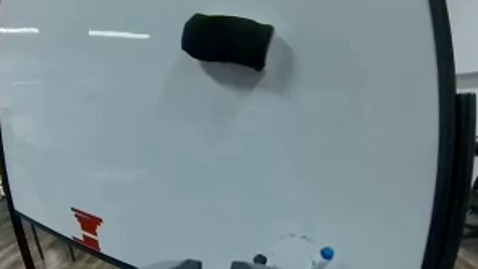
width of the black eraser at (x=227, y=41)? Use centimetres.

5.4

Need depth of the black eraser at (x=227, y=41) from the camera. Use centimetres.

27.7

